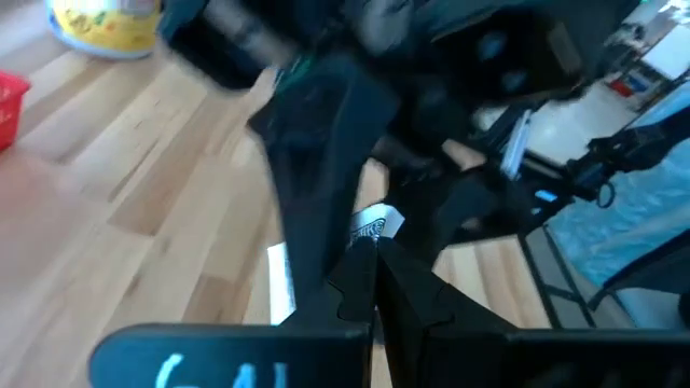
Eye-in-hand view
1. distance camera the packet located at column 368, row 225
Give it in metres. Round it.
~0.14 metres
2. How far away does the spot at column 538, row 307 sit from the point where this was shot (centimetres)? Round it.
~44 centimetres
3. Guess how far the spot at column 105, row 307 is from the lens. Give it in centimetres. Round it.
~23 centimetres
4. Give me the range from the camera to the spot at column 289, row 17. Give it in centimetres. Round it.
~12 centimetres
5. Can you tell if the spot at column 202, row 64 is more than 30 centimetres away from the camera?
no
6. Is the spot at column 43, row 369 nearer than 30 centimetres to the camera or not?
yes
